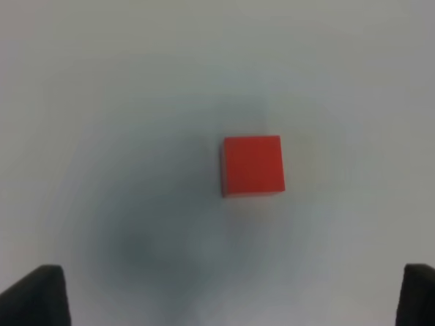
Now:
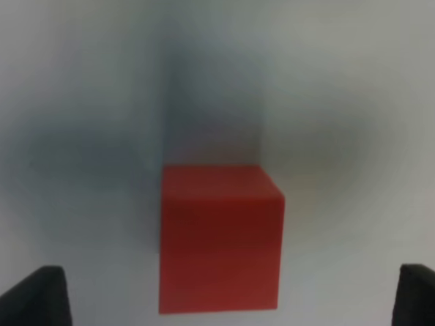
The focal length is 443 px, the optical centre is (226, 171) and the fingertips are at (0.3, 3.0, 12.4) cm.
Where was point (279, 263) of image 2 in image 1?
[281, 166]
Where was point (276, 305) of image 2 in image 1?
[284, 188]
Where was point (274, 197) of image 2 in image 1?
[274, 135]
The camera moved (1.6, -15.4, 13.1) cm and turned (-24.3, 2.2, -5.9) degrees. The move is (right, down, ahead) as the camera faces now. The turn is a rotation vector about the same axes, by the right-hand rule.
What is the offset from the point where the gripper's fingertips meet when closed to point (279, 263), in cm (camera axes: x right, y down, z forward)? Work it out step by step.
Match in image 1: (281, 166)
Lens distortion: small
With the camera's turn undone = (281, 166) rotated by (24.3, -2.2, 5.9) degrees = (279, -29)
Disparity in y = -29 - 263 = -292 px
Pixels from centre = -29 - 171 = -200 px
Depth = (focal length * move down - pixels from centre * move ahead) / disparity = (443 * (-15.4) - (-200) * 13.1) / (-292) = (-6822.2 - (-2620)) / (-292) = -4202.2 / (-292) = 14.4 cm
Right of the camera = (x - centre x) * depth / focal length = (279 - 226) * 14.4 / 443 = 1.7 cm
Down from the camera = (y - centre y) * depth / focal length = (263 - 171) * 14.4 / 443 = 3.0 cm
From the fingertips = (right, down, depth) - fingertips = (1.7, 3.0, 14.4) - (0.3, 3.0, 12.4) = (1.4, 0.0, 2.0) cm
Between the fingers? no
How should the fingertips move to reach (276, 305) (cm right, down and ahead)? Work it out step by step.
Match in image 1: (284, 188)
Lens distortion: small
With the camera's turn undone = (284, 188) rotated by (24.3, -2.2, 5.9) degrees = (278, -2)
Disparity in y = -2 - 305 = -307 px
Pixels from centre = -2 - 171 = -173 px
Depth = (focal length * move down - pixels from centre * move ahead) / disparity = (443 * (-15.4) - (-173) * 13.1) / (-307) = (-6822.2 - (-2266.3)) / (-307) = -4555.9 / (-307) = 14.8 cm
Right of the camera = (x - centre x) * depth / focal length = (276 - 226) * 14.8 / 443 = 1.7 cm
Down from the camera = (y - centre y) * depth / focal length = (305 - 171) * 14.8 / 443 = 4.5 cm
From the fingertips = (right, down, depth) - fingertips = (1.7, 4.5, 14.8) - (0.3, 3.0, 12.4) = (1.4, 1.5, 2.4) cm
Between the fingers? no
